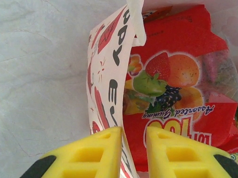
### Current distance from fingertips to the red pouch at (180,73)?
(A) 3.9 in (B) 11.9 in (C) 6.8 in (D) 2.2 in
A

